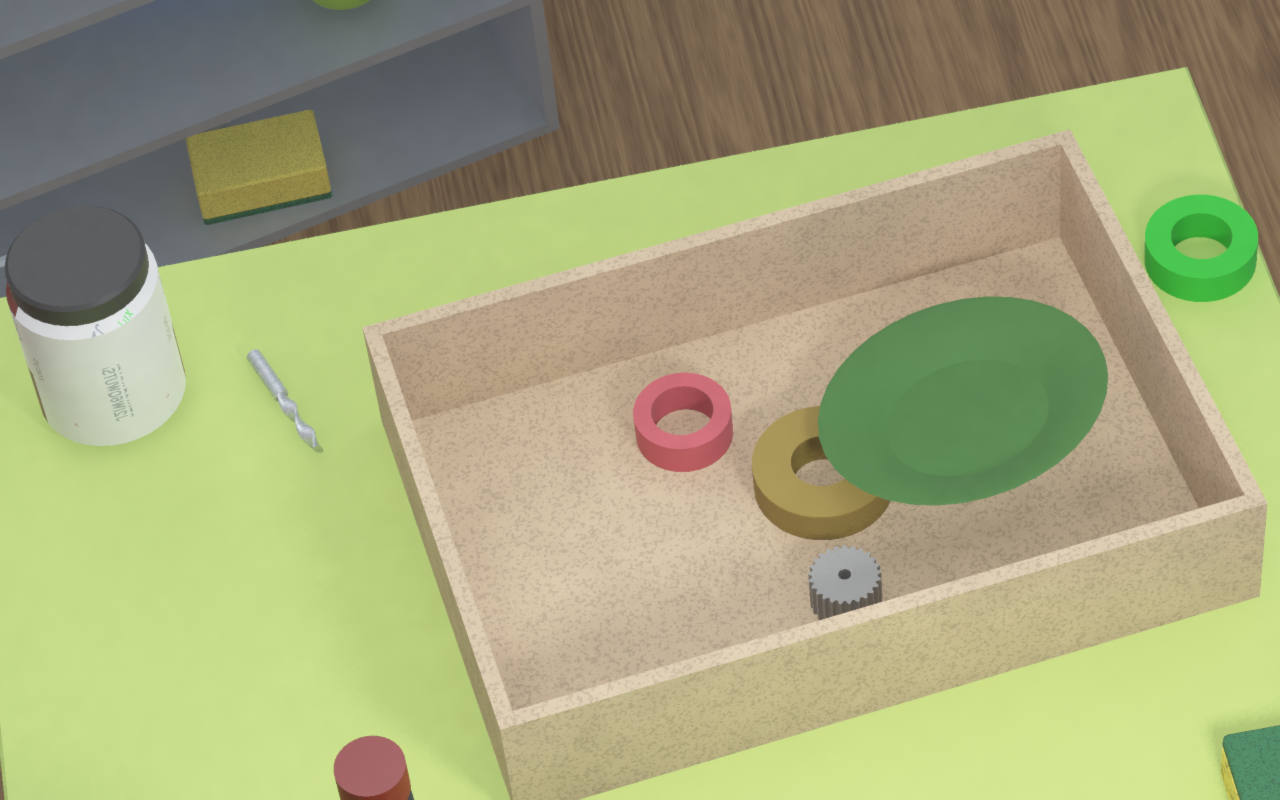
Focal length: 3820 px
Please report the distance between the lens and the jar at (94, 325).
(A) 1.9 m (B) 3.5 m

A

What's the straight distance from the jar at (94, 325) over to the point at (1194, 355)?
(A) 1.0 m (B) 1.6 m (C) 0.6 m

C

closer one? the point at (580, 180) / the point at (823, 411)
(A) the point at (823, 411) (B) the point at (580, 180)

A

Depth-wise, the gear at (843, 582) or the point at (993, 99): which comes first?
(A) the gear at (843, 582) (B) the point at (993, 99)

A

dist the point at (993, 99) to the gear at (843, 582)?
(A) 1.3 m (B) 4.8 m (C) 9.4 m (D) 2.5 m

A

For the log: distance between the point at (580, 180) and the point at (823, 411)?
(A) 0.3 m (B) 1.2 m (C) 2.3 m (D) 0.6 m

B

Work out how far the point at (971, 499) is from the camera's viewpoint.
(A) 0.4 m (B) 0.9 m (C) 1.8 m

C

